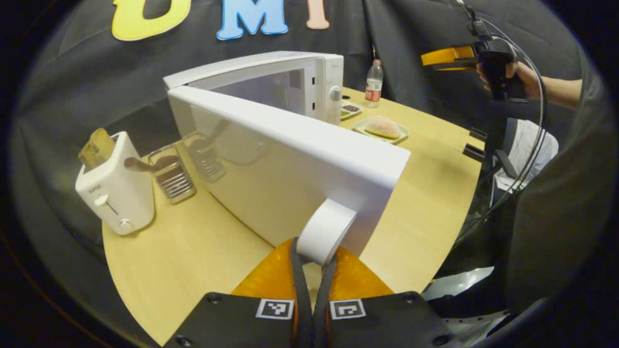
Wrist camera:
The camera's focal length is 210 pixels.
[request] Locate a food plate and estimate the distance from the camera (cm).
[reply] (382, 129), 61.2 centimetres
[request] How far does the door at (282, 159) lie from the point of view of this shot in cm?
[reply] 13.4 centimetres.
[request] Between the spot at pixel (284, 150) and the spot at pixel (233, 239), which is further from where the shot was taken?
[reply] The spot at pixel (233, 239).
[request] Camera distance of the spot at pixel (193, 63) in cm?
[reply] 53.5 centimetres.
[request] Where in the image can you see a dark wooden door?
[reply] Not in frame.
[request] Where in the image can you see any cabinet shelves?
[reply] No cabinet shelves visible.
